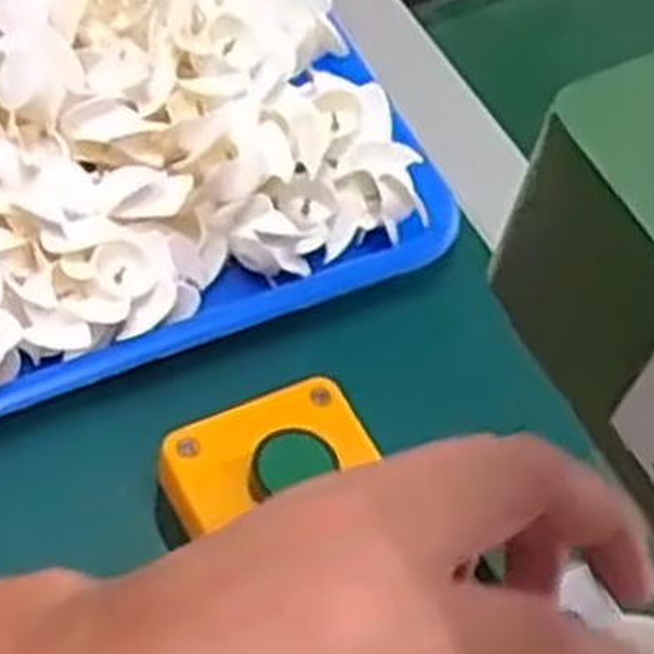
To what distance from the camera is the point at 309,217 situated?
20.18 inches

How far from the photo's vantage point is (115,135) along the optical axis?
46.4 centimetres

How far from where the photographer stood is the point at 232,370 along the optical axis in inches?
19.17

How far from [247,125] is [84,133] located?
6.3 centimetres

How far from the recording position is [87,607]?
289 mm

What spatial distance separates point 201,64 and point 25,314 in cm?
12.5

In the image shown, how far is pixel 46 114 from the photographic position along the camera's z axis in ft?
1.511

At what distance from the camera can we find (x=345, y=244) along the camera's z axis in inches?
20.03

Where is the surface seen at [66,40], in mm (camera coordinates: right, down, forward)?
(-101, -110, 456)

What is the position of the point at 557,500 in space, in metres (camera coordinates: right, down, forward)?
(0.052, 0.040, 0.276)

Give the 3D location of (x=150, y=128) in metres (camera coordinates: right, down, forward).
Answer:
(-0.070, -0.077, 0.466)

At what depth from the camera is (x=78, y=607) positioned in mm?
290

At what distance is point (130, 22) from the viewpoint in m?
0.490

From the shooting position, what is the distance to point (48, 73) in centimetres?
45.6
